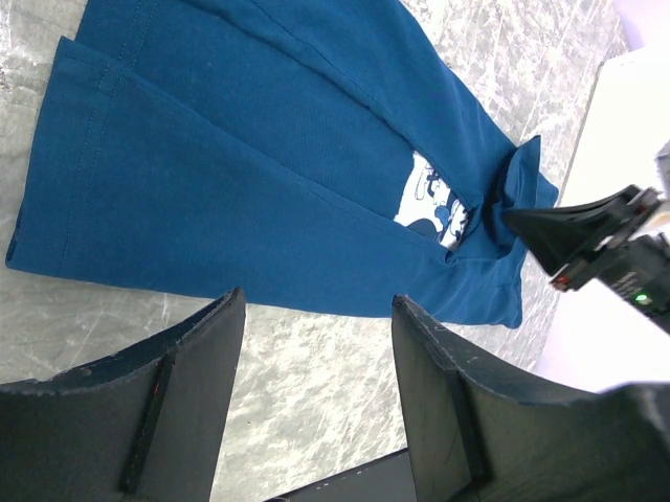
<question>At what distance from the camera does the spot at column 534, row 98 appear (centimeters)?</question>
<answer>52.4 cm</answer>
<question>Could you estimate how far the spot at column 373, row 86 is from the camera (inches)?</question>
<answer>12.2 in</answer>
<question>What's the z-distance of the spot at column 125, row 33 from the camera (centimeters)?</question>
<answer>19.4 cm</answer>
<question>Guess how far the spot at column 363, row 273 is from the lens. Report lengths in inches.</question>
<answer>14.2 in</answer>
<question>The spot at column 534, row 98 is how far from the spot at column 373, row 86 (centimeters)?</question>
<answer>32.2 cm</answer>
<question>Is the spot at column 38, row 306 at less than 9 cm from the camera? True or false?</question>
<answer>false</answer>
